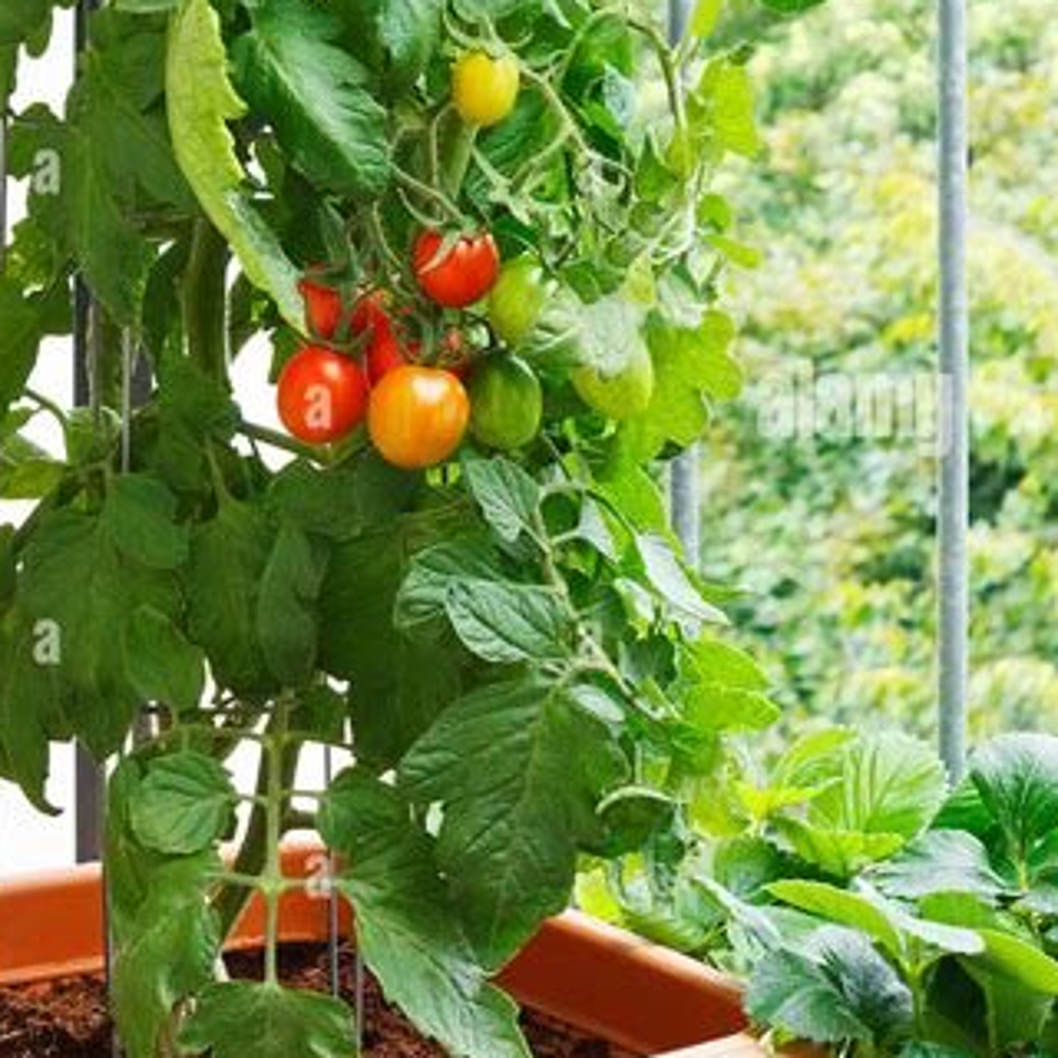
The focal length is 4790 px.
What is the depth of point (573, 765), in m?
1.514
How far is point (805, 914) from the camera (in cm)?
177.6
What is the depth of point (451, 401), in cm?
151.2
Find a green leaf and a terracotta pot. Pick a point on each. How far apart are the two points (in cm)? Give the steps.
Green leaf: at (219, 150), depth ≈ 142.4 cm
Terracotta pot: at (61, 927), depth ≈ 185.2 cm
Gap in the image plane ≈ 31.9 cm
Depth gap = 185.2 − 142.4 = 42.8 cm
Total distance = √(gap in the image plane² + depth gap²) = √(31.9² + 42.8²) = 53.4 cm
